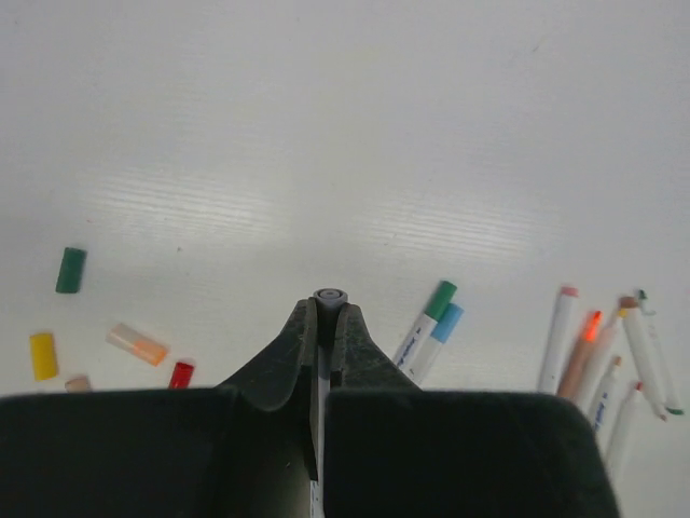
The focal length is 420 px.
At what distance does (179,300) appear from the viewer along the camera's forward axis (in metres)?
0.299

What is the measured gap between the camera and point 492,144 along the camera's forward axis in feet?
1.063

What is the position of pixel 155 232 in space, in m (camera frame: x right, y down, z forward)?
(-0.135, -0.023, 0.294)

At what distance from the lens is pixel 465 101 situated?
0.319m

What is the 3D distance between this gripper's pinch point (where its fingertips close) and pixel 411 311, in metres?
0.181

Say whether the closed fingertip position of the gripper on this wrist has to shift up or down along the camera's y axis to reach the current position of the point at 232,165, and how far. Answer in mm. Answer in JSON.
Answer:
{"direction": "up", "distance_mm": 87}

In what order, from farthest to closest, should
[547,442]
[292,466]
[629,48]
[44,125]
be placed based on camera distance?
1. [629,48]
2. [44,125]
3. [292,466]
4. [547,442]

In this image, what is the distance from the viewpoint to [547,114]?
32.9 cm

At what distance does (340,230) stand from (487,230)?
115mm

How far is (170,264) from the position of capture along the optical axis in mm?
297

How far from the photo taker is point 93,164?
28.6cm

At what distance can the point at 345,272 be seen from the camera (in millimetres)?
314

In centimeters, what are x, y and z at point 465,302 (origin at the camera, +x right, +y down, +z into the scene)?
(9.1, 2.9, 32.8)

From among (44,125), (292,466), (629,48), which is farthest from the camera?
(629,48)

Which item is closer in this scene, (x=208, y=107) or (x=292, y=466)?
(x=292, y=466)

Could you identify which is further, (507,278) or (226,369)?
(507,278)

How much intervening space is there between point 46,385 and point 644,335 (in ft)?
1.488

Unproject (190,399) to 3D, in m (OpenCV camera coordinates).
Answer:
(-0.013, 0.011, 0.034)

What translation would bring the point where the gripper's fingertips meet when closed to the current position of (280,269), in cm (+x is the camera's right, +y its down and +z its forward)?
(-4.3, -1.3, 15.8)

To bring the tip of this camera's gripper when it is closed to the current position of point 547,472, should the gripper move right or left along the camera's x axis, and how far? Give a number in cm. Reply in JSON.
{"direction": "right", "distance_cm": 2.0}

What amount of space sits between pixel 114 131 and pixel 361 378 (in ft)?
0.938

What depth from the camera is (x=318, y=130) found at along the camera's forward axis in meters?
0.306

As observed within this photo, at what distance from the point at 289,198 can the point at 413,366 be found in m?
0.155

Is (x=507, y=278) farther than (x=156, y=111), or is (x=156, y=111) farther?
(x=507, y=278)

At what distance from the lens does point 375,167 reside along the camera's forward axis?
12.32 inches

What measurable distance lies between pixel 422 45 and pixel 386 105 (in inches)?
2.08

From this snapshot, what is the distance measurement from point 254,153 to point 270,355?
23.4cm
